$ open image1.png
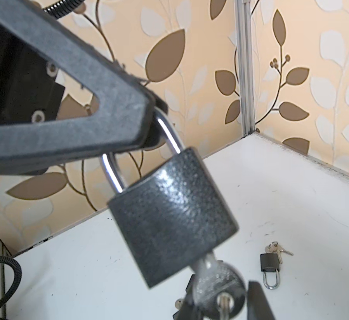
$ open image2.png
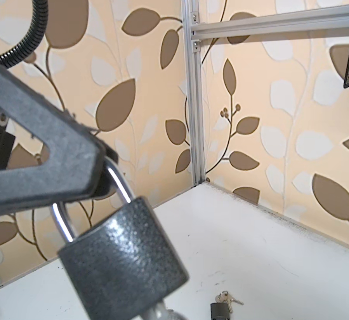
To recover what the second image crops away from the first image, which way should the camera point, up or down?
down
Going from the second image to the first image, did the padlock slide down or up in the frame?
up
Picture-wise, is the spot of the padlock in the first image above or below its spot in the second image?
above
